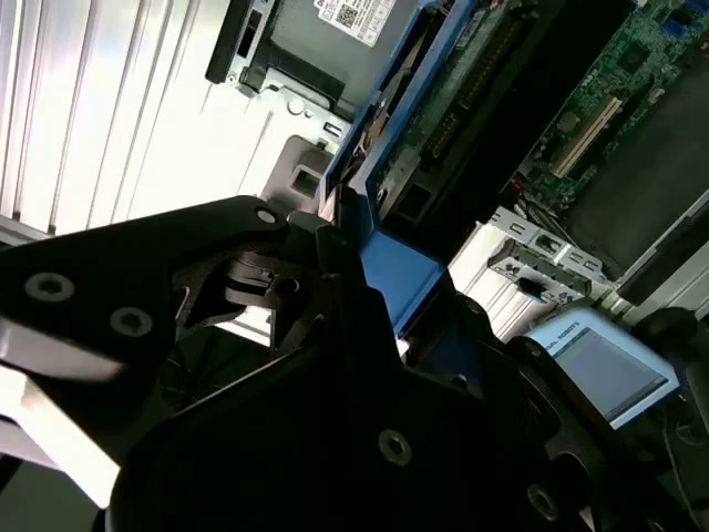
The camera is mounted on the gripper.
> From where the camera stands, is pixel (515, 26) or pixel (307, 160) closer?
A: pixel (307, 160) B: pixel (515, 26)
B
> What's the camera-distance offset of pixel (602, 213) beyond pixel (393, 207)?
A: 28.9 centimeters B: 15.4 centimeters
A
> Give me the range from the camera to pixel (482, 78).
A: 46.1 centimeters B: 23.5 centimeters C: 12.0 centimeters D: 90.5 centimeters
C
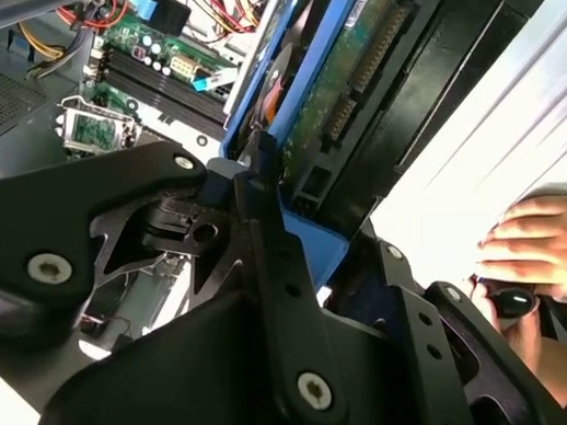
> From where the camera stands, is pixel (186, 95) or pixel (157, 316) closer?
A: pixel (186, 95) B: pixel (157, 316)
A
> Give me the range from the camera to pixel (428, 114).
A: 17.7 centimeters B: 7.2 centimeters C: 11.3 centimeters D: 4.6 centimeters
C
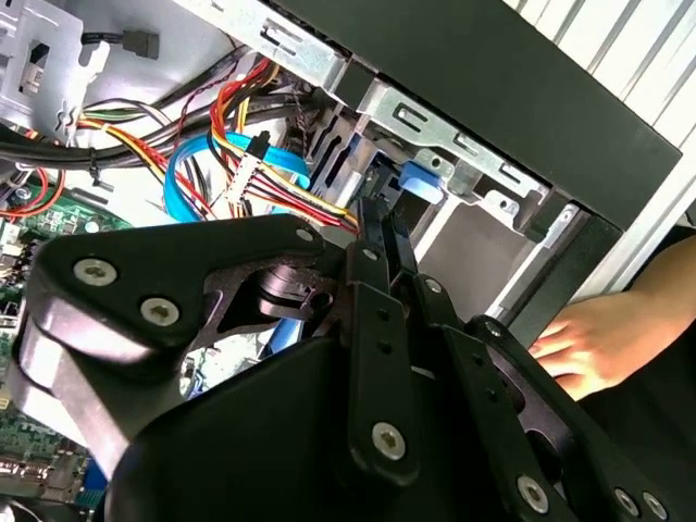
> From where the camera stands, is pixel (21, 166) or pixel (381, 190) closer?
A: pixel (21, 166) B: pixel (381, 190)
B
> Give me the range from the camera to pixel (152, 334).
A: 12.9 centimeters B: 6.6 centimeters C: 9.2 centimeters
B
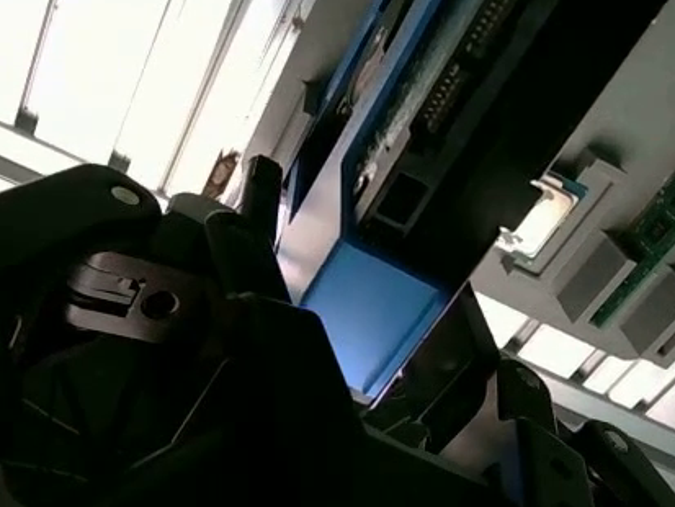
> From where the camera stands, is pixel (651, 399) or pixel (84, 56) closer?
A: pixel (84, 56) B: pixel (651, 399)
A
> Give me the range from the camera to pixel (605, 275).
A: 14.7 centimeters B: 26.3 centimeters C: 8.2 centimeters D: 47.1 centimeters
B
